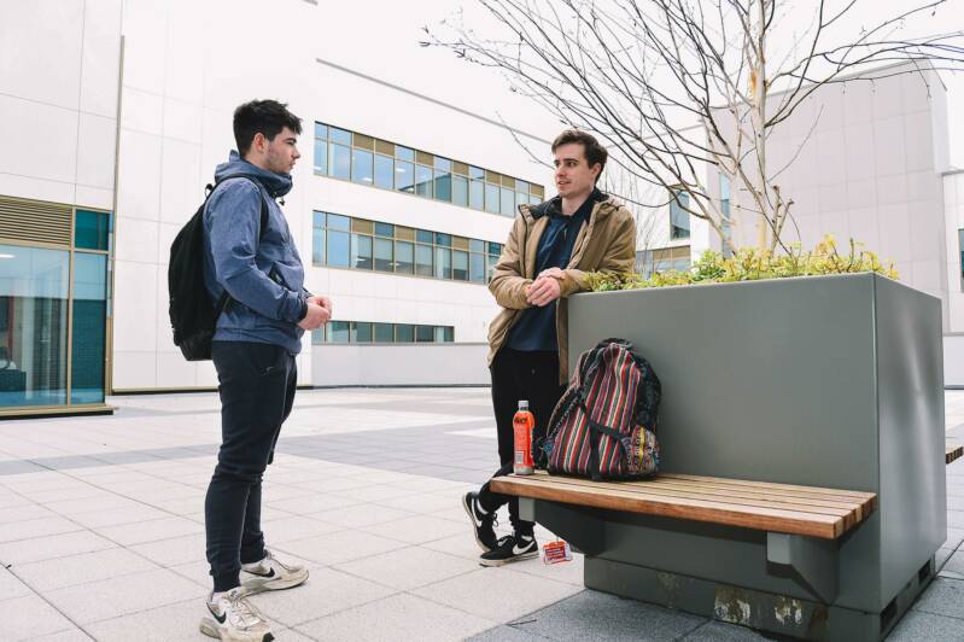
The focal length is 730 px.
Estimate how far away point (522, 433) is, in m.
3.102
